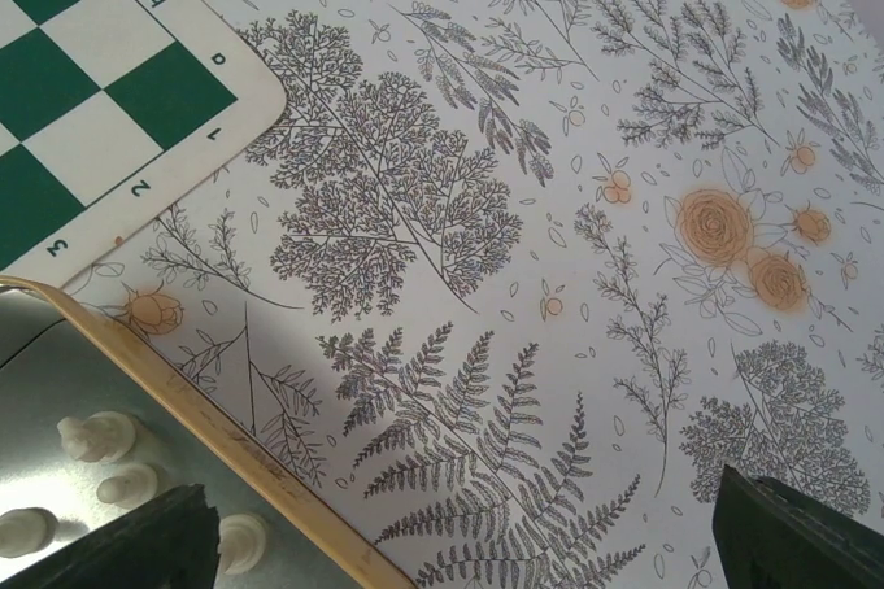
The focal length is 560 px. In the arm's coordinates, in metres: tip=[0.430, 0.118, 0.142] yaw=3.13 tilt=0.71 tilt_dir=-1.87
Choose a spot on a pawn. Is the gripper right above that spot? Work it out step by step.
Pawn: at (18, 535)
Spot straight below the gripper: (404, 478)
Error right in the image ≈ -0.129 m
Error up in the image ≈ -0.017 m
Image right, in the arm's axes = (cos(yaw), sin(yaw)) = (cos(3.13), sin(3.13)) = (-1.000, 0.012)
Image up, in the arm's axes = (-sin(yaw), cos(yaw)) = (-0.012, -1.000)
Move = error right * image right + error up * image up = -0.129 * (-1.000, 0.012) + (-0.017) * (-0.012, -1.000) = (0.129, 0.015) m
New position = tip + move = (0.430, 0.118) + (0.129, 0.015) = (0.559, 0.133) m
Distance to move = sqrt(0.129^2 + 0.015^2) = 0.130 m
Lined up (within 0.02 m)? 0.130 >= 0.02, so no
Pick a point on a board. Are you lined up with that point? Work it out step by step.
Board: at (91, 100)
Spot straight below the gripper: (404, 478)
Error right in the image ≈ -0.132 m
Error up in the image ≈ 0.149 m
Image right, in the arm's axes = (cos(yaw), sin(yaw)) = (cos(3.13), sin(3.13)) = (-1.000, 0.012)
Image up, in the arm's axes = (-sin(yaw), cos(yaw)) = (-0.012, -1.000)
Move = error right * image right + error up * image up = -0.132 * (-1.000, 0.012) + 0.149 * (-0.012, -1.000) = (0.130, -0.151) m
New position = tip + move = (0.430, 0.118) + (0.130, -0.151) = (0.560, -0.033) m
Distance to move = sqrt(0.130^2 + (-0.151)^2) = 0.199 m
Lined up (within 0.02 m)? 0.199 >= 0.02, so no
